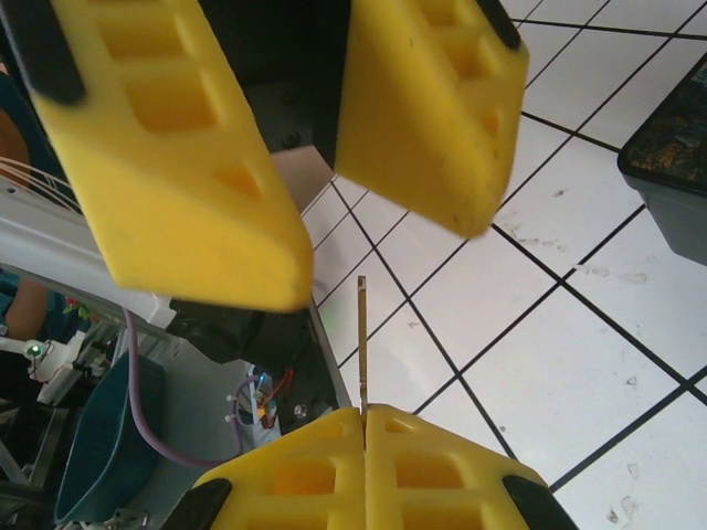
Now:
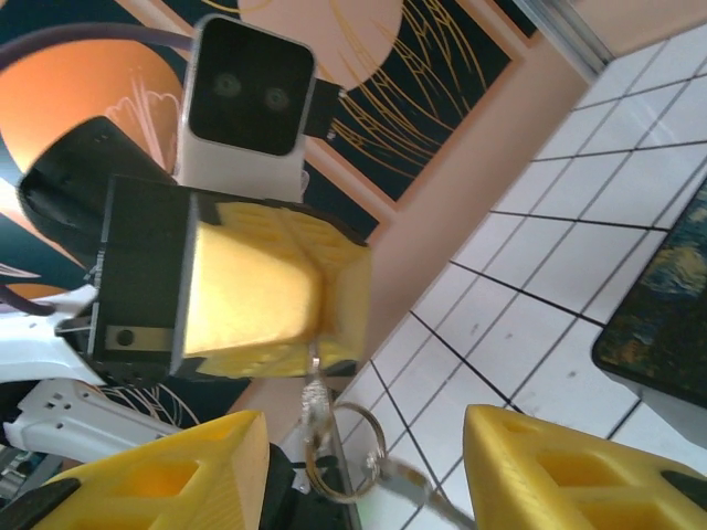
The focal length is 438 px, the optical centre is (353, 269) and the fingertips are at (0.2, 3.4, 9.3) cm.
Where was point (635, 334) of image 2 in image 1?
[678, 136]
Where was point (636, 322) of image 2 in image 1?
[681, 124]
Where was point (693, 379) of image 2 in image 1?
out of view
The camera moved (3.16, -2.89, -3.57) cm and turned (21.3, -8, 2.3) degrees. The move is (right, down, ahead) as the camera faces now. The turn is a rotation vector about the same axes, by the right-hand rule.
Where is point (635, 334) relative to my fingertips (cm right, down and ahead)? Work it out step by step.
Same point in image 1: (678, 136)
Lens distortion: small
Without the rotation = (678, 136) rotated by (-21.3, 8, -2.3) degrees = (761, 282)
Shift in x = 761 - 635 = 126 px
Pixels from centre = 761 - 353 = 408 px
Depth = (focal length × move right - pixels from centre × move ahead) / shift = (438 × 3.16 - 408 × (-3.57)) / 126 = (1384.08 - (-1456.56)) / 126 = 2840.64 / 126 = 22.5 cm
Right of the camera ≈ 14.7 cm
Down from the camera ≈ 3.3 cm
From the fingertips = (right, down, depth) - fingertips = (14.7, 3.3, 22.5) - (0.2, 3.4, 9.3) = (14.5, -0.1, 13.2) cm
Is that point where the fingertips would close? no
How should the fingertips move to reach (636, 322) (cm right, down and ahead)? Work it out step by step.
Same point in image 1: (681, 124)
Lens distortion: small
Without the rotation = (681, 124) rotated by (-21.3, 8, -2.3) degrees = (760, 270)
Shift in x = 760 - 636 = 124 px
Pixels from centre = 760 - 353 = 407 px
Depth = (focal length × move right - pixels from centre × move ahead) / shift = (438 × 3.16 - 407 × (-3.57)) / 124 = (1384.08 - (-1452.99)) / 124 = 2837.07 / 124 = 22.9 cm
Right of the camera ≈ 15.1 cm
Down from the camera ≈ 2.8 cm
From the fingertips = (right, down, depth) - fingertips = (15.1, 2.8, 22.9) - (0.2, 3.4, 9.3) = (14.9, -0.6, 13.6) cm
Is that point where the fingertips would close? no
